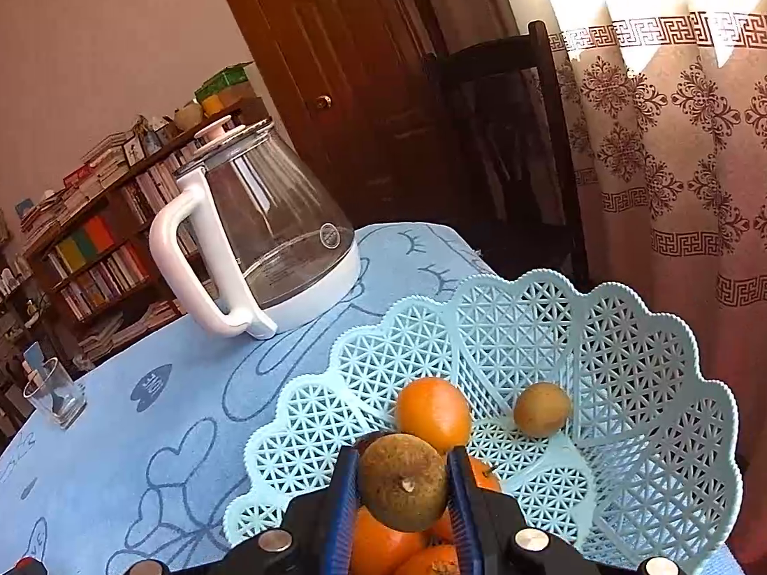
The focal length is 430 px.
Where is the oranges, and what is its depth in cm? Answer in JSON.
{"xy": [432, 411], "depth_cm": 20.5}
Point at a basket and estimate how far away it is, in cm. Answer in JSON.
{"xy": [649, 383], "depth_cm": 16.7}
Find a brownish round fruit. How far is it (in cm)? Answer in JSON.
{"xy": [402, 482], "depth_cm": 10.7}
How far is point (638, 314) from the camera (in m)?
0.173
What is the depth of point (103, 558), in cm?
24.1
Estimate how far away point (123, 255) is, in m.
1.856
